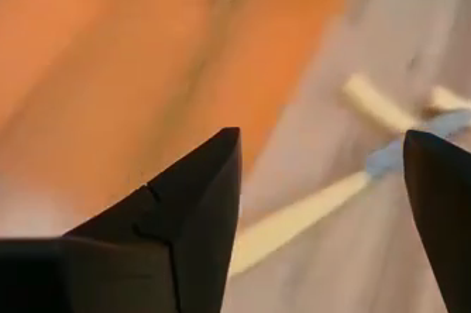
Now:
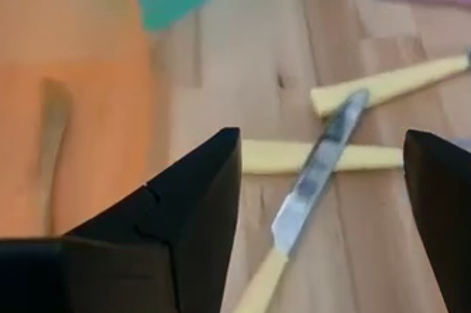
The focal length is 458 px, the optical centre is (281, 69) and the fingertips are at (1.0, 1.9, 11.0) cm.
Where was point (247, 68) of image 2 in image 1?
[395, 36]
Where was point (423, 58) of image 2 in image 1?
out of view
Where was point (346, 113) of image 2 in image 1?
[449, 119]
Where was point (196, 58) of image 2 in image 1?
[364, 0]
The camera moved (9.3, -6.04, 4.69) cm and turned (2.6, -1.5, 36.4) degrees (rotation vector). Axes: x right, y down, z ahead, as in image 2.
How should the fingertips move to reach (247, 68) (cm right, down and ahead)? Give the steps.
In image 1: (395, 36)
Lens distortion: small
Without the rotation = (395, 36) rotated by (-2.6, 1.5, -36.4) degrees = (371, -10)
Shift in x = 371 − 247 = 124 px
Pixels from centre = 371 − 281 = 90 px
Depth = (focal length × move right − pixels from centre × move ahead) / shift = (458 × 9.3 − 90 × 4.69) / 124 = (4259.4 − 422.1) / 124 = 3837.3 / 124 = 30.9 cm
Right of the camera = (x − centre x) × depth / focal length = (247 − 281) × 30.9 / 458 = -2.3 cm
Down from the camera = (y − centre y) × depth / focal length = (68 − 69) × 30.9 / 458 = -0.1 cm
Offset = (right, down, depth) − fingertips = (-2.3, -0.1, 30.9) − (1.0, 1.9, 11.0) = (-3.3, -2.0, 19.9) cm
Is that point where the fingertips would close? no
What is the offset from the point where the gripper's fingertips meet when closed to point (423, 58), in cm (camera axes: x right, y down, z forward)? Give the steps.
In image 1: out of view, so can't triangulate
Depth by eye ≈ 31.4 cm
Right of the camera = (x − centre x) × depth / focal length = (423 − 281) × 31.4 / 458 = 9.7 cm
Down from the camera = (y − centre y) × depth / focal length = (58 − 69) × 31.4 / 458 = -0.8 cm
Offset = (right, down, depth) − fingertips = (9.7, -0.8, 31.4) − (1.0, 1.9, 11.0) = (8.7, -2.7, 20.4) cm
Is that point where the fingertips would close? no
